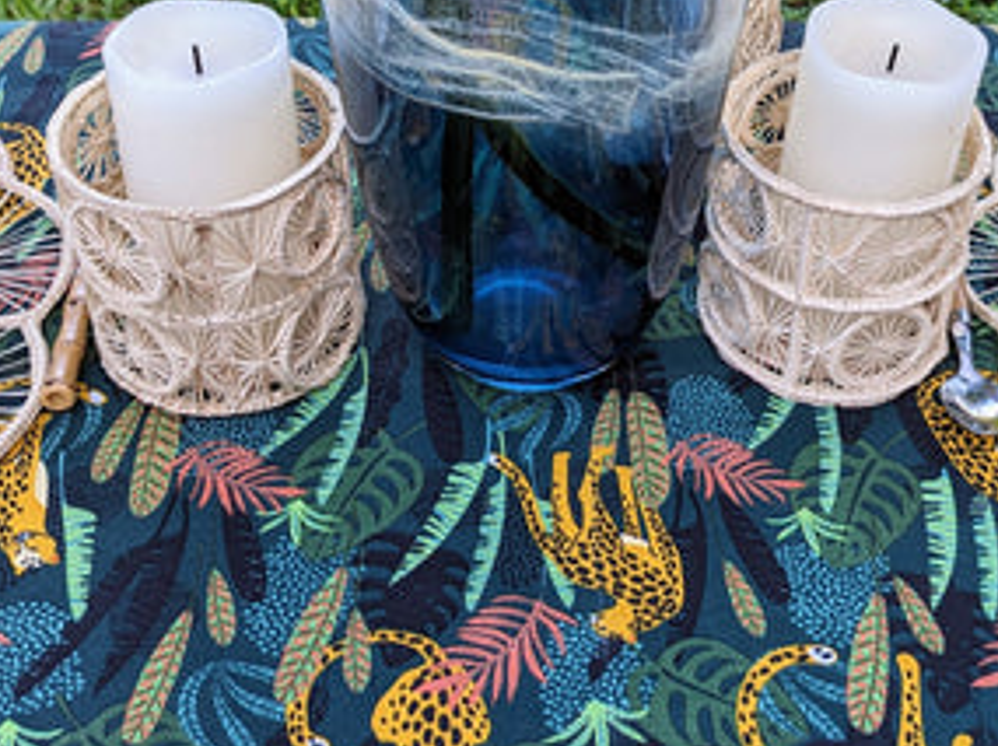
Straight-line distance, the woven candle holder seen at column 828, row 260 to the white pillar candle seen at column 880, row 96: 68 millimetres.
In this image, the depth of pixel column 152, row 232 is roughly 721 millimetres.
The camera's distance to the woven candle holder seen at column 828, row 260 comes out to 752 millimetres.
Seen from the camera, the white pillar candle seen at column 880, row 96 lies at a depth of 734 millimetres.
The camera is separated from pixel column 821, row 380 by 792 millimetres.
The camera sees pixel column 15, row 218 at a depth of 854 millimetres.
